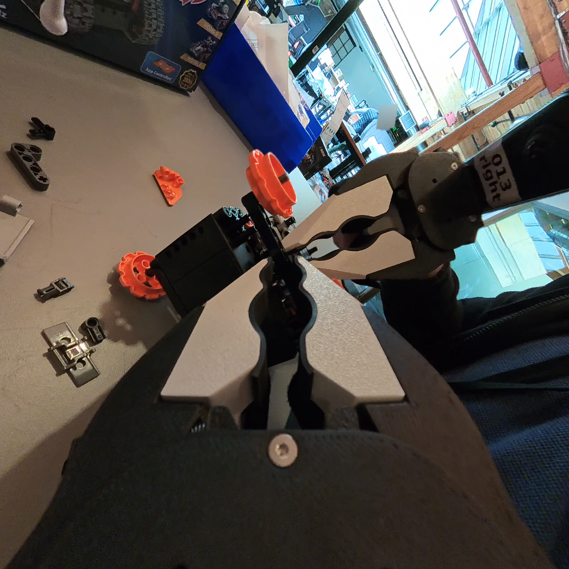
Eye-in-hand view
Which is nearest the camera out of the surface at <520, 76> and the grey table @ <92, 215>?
The grey table @ <92, 215>.
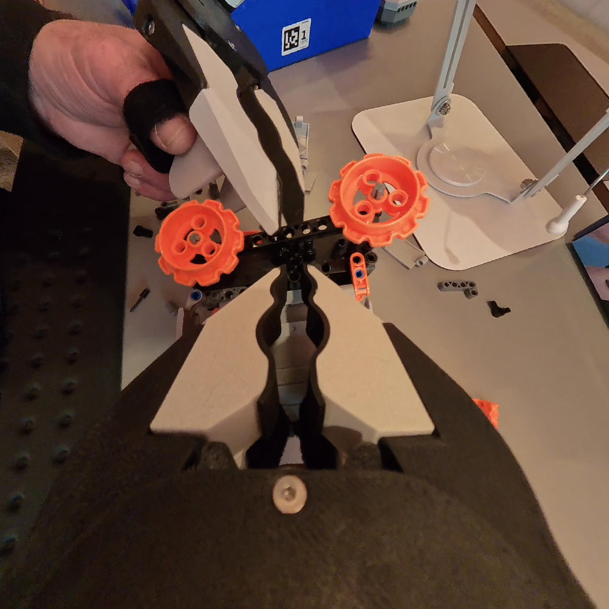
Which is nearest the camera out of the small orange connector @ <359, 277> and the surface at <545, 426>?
The small orange connector @ <359, 277>.
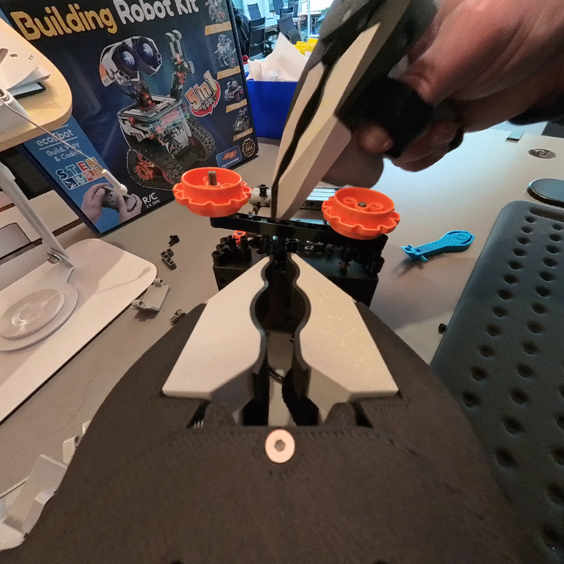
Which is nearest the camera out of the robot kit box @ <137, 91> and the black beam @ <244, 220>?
The black beam.
